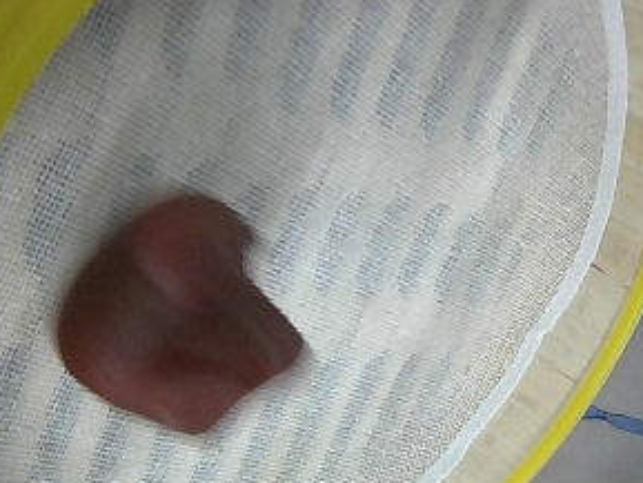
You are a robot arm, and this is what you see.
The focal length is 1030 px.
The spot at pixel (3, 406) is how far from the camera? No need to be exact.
24 cm

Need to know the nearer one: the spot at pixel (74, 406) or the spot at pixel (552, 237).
the spot at pixel (74, 406)

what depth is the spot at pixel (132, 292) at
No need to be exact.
24 cm

